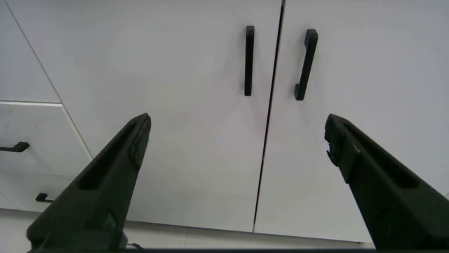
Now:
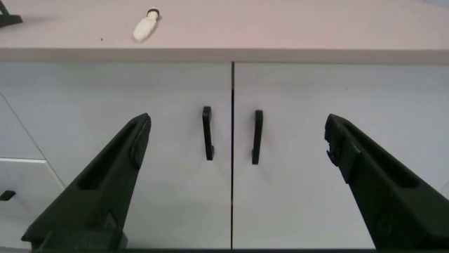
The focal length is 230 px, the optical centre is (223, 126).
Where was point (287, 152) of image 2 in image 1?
[333, 89]
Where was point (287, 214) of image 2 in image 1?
[321, 171]
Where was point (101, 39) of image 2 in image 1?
out of view
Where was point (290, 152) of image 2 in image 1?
[337, 89]
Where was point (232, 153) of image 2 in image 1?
[272, 90]
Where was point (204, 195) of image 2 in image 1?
[233, 146]
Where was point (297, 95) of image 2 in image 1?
[358, 7]
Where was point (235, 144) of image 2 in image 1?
[276, 78]
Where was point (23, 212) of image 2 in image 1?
[37, 171]
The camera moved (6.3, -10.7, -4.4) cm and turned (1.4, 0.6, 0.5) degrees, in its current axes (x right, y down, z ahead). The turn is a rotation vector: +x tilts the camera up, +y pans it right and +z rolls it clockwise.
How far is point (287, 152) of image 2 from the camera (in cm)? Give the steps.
Match in image 1: (333, 89)
Lens distortion: small
With the camera's turn undone = (333, 89) rotated by (-1.4, -0.6, -0.5) degrees = (329, 94)
Shift in y = 94 - 152 = -58 px
Pixels from centre = 94 - 126 = -32 px
Depth = (focal length * move down - pixels from centre * move ahead) / shift = (230 * (-10.7) - (-32) * (-4.4)) / (-58) = (-2461 - 140.8) / (-58) = -2601.8 / (-58) = 44.9 cm
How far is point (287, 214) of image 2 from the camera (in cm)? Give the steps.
Match in image 1: (321, 171)
Lens distortion: small
With the camera's turn undone = (321, 171) rotated by (-1.4, -0.6, -0.5) degrees = (319, 176)
Shift in y = 176 - 214 = -38 px
Pixels from centre = 176 - 126 = 50 px
Depth = (focal length * move down - pixels from centre * move ahead) / shift = (230 * (-10.7) - 50 * (-4.4)) / (-38) = (-2461 - (-220)) / (-38) = -2241 / (-38) = 59.0 cm
